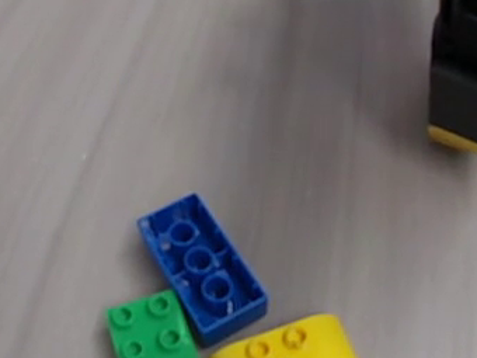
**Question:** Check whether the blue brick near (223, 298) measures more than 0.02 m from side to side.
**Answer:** yes

